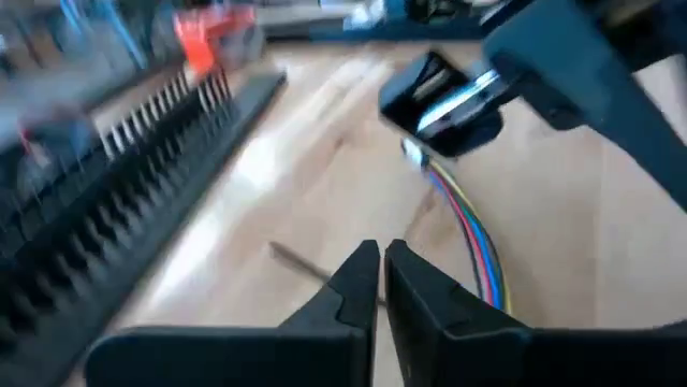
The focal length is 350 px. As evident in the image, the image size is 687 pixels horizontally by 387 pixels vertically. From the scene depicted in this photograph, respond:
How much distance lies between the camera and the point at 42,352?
0.19 m

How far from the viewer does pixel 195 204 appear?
0.27 m

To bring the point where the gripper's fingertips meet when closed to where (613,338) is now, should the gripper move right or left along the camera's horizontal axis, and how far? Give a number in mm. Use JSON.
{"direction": "right", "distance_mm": 17}

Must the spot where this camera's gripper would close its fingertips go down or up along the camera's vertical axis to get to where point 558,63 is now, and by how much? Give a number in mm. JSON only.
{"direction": "up", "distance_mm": 57}

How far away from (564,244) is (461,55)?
0.28m

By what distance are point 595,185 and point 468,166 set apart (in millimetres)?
76

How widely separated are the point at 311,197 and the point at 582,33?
0.19 metres

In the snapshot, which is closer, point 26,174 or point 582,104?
point 582,104

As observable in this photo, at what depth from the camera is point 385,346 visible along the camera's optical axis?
0.16 m

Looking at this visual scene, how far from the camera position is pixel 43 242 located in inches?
8.37

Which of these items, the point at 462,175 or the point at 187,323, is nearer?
the point at 187,323

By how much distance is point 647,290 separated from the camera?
15.6 centimetres

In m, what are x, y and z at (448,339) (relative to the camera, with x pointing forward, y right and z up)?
(0.056, 0.016, -0.023)

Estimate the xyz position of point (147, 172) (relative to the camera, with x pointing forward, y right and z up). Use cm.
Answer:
(29.0, -16.7, 2.0)

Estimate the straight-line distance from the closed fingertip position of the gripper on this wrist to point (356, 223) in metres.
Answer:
0.12

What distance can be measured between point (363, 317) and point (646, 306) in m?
0.16

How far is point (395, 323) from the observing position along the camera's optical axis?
8.9 cm

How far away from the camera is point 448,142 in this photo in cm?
18.1

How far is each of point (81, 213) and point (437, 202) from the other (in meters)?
0.24

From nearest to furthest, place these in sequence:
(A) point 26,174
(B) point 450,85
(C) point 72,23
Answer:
(B) point 450,85
(A) point 26,174
(C) point 72,23

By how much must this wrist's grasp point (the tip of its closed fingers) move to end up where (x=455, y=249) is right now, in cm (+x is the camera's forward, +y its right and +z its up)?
(8.4, 5.1, -1.1)

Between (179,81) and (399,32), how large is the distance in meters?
0.28

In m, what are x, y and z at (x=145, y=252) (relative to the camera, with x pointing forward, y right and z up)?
(0.232, -0.135, -0.038)

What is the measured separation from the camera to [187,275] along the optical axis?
21.8 cm

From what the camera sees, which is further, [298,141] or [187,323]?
[298,141]

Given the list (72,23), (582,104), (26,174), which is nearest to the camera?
(582,104)

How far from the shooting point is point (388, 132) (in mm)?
298
